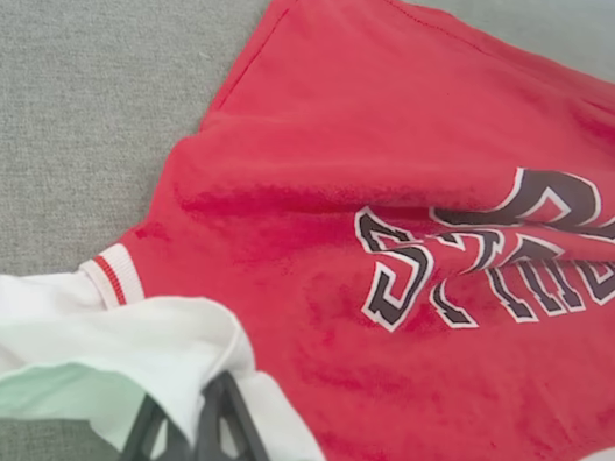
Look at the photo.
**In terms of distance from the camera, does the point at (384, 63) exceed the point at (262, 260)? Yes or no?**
Yes.

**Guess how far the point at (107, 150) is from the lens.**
Around 22.0 centimeters.

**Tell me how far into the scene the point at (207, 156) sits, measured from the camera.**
Around 22.1 centimeters.

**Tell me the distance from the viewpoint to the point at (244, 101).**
Around 25.9 centimeters.

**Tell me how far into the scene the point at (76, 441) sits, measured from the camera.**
Around 15.9 centimeters.

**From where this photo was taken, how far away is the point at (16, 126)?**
Around 21.4 centimeters.

